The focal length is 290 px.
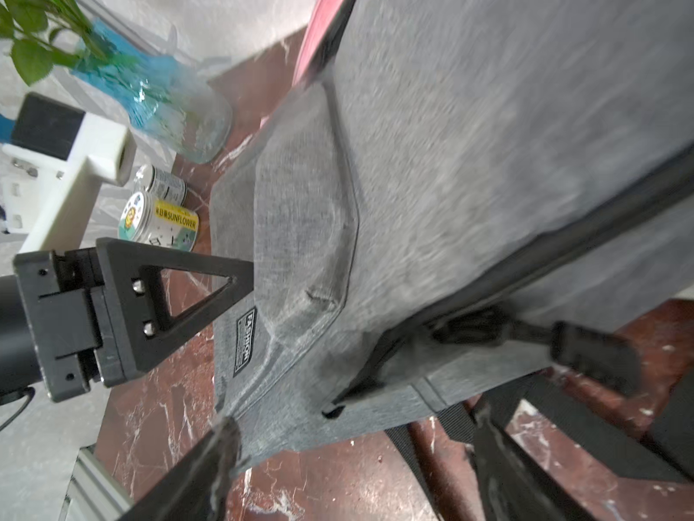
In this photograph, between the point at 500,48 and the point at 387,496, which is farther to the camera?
the point at 387,496

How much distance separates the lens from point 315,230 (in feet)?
0.545

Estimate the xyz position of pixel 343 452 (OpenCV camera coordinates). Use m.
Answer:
(-0.003, 0.165, 0.270)

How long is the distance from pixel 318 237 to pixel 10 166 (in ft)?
0.560

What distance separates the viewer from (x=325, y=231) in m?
0.161

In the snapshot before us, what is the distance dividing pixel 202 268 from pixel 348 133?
116mm

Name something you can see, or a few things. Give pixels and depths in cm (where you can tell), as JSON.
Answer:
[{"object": "can", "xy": [158, 220], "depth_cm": 45.3}, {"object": "grey backpack", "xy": [466, 157]}]

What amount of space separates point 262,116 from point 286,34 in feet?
0.502

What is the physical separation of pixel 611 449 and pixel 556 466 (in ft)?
0.110

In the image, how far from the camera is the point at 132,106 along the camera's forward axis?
0.446 m

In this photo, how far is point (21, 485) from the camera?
502 mm

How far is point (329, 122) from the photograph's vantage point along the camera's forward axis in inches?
7.89

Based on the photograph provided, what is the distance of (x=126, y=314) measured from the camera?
14.6cm

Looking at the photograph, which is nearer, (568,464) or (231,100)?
(568,464)

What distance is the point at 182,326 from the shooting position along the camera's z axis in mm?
165

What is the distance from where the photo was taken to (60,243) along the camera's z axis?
16.4cm

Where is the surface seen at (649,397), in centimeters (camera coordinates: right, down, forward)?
(18.2, 7.6, 17.0)

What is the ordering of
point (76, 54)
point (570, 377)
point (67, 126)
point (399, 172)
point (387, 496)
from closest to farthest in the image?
1. point (399, 172)
2. point (67, 126)
3. point (570, 377)
4. point (387, 496)
5. point (76, 54)
